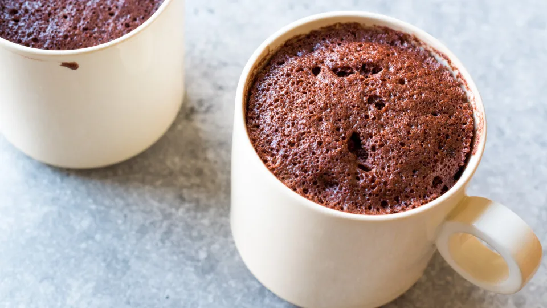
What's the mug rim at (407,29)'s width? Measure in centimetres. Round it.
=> Maybe 9 cm.
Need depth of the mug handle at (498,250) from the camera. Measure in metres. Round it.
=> 0.32 m.
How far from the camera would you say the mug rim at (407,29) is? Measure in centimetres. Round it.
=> The mug rim at (407,29) sits about 35 cm away.
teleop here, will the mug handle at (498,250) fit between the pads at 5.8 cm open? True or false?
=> True
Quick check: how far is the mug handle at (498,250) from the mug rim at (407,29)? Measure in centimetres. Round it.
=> ~9 cm
